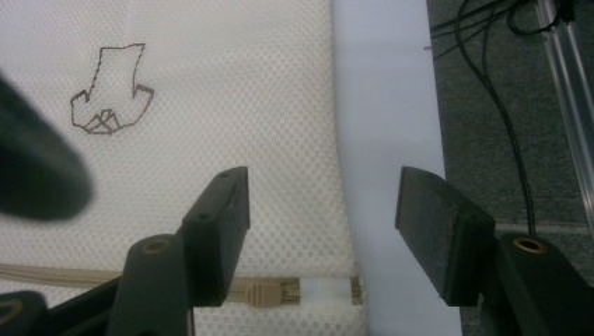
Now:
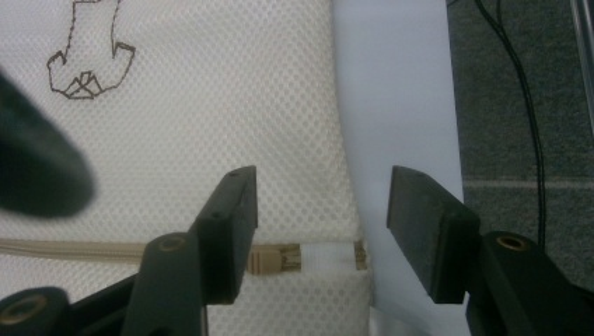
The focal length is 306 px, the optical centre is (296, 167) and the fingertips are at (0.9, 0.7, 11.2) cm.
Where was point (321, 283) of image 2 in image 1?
[319, 317]
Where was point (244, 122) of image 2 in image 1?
[251, 162]
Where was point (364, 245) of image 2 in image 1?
[360, 281]
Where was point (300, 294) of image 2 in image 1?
[298, 327]
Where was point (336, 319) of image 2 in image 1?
out of view
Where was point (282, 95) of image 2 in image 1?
[287, 139]
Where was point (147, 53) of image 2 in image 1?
[165, 96]
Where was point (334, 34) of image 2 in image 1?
[335, 86]
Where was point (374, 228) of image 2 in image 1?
[369, 267]
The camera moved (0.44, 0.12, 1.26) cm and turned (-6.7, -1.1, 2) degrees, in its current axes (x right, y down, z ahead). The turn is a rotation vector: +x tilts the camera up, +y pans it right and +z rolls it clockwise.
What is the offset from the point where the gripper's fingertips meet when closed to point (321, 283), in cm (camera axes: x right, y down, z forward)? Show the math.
Match in image 1: (319, 317)
Lens distortion: small
Corrected for the turn = (319, 317) rotated by (6.7, 1.1, -2) degrees = (328, 274)
Disparity in y = 274 - 283 = -9 px, too small to triangulate
Depth ≈ 13.3 cm
Right of the camera = (x - centre x) × depth / focal length = (321 - 296) × 13.3 / 306 = 1.1 cm
Down from the camera = (y - centre y) × depth / focal length = (283 - 167) × 13.3 / 306 = 5.0 cm
Offset = (right, down, depth) - fingertips = (1.1, 5.0, 13.3) - (0.9, 0.7, 11.2) = (0.2, 4.3, 2.1) cm
If I closed now, would that point be between the fingertips? no
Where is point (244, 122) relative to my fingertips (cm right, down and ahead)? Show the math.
Match in image 1: (251, 162)
Lens distortion: small
Corrected for the turn = (251, 162) rotated by (6.7, 1.1, -2) degrees = (256, 128)
Disparity in x = 256 - 244 = 12 px
Pixels from centre = 256 - 296 = -40 px
Depth = (focal length × move right - pixels from centre × move ahead) / disparity = (306 × 0.44 - (-40) × 1.26) / 12 = (134.64 - (-50.4)) / 12 = 185.04 / 12 = 15.4 cm
Right of the camera = (x - centre x) × depth / focal length = (244 - 296) × 15.4 / 306 = -2.6 cm
Down from the camera = (y - centre y) × depth / focal length = (122 - 167) × 15.4 / 306 = -2.3 cm
Offset = (right, down, depth) - fingertips = (-2.6, -2.3, 15.4) - (0.9, 0.7, 11.2) = (-3.5, -3.0, 4.2) cm
If I closed now, would that point be between the fingertips? no
